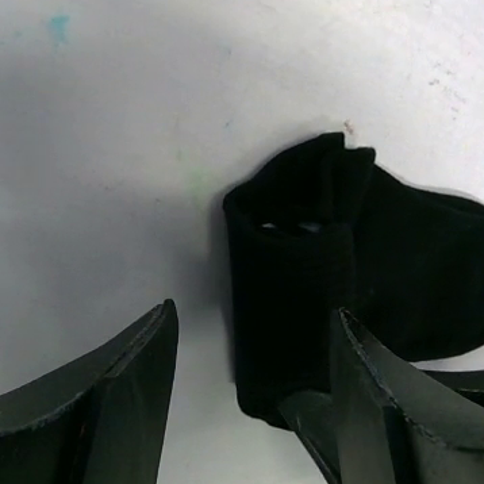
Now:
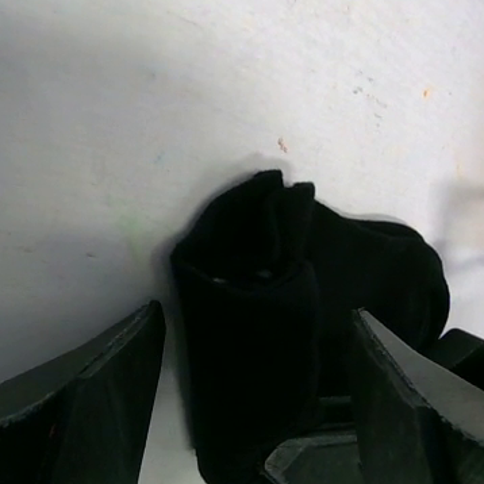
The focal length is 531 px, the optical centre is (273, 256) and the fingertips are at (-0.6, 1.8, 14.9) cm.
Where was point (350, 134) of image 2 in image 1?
[422, 124]
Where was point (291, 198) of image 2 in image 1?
[351, 161]
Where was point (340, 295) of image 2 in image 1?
[395, 257]
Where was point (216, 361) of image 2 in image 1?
[259, 305]
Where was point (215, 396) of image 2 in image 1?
[256, 336]
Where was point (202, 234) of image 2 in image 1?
[258, 185]
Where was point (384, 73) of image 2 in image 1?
[465, 68]
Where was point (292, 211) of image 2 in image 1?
[351, 174]
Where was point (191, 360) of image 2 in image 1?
[234, 300]
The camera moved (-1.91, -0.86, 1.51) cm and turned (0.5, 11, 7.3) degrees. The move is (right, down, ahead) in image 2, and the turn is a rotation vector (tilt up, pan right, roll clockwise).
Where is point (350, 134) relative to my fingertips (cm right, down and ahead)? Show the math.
Same point in image 1: (422, 124)
Lens distortion: small
Corrected for the turn = (422, 124) rotated by (-0.5, -11, -7.3) degrees = (300, 122)
Parallax in x = 300 - 350 = -50 px
Pixels from centre = 300 - 273 = 27 px
Depth = (focal length * move right - pixels from centre * move ahead) / parallax = (531 * (-1.91) - 27 * 1.51) / (-50) = (-1014.21 - 40.77) / (-50) = -1054.98 / (-50) = 21.1 cm
Right of the camera = (x - centre x) * depth / focal length = (350 - 273) * 21.1 / 531 = 3.1 cm
Down from the camera = (y - centre y) * depth / focal length = (134 - 256) * 21.1 / 531 = -4.8 cm
From the fingertips = (right, down, depth) - fingertips = (3.1, -4.8, 21.1) - (-0.6, 1.8, 14.9) = (3.7, -6.6, 6.2) cm
Would the fingertips close on that exact spot? no
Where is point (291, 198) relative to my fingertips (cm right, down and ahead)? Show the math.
Same point in image 1: (351, 161)
Lens distortion: small
Corrected for the turn = (351, 161) rotated by (-0.5, -11, -7.3) degrees = (236, 164)
Parallax in x = 236 - 291 = -55 px
Pixels from centre = 236 - 273 = -37 px
Depth = (focal length * move right - pixels from centre * move ahead) / parallax = (531 * (-1.91) - (-37) * 1.51) / (-55) = (-1014.21 - (-55.87)) / (-55) = -958.34 / (-55) = 17.4 cm
Right of the camera = (x - centre x) * depth / focal length = (291 - 273) * 17.4 / 531 = 0.6 cm
Down from the camera = (y - centre y) * depth / focal length = (198 - 256) * 17.4 / 531 = -1.9 cm
From the fingertips = (right, down, depth) - fingertips = (0.6, -1.9, 17.4) - (-0.6, 1.8, 14.9) = (1.2, -3.7, 2.5) cm
Would the fingertips close on that exact spot? no
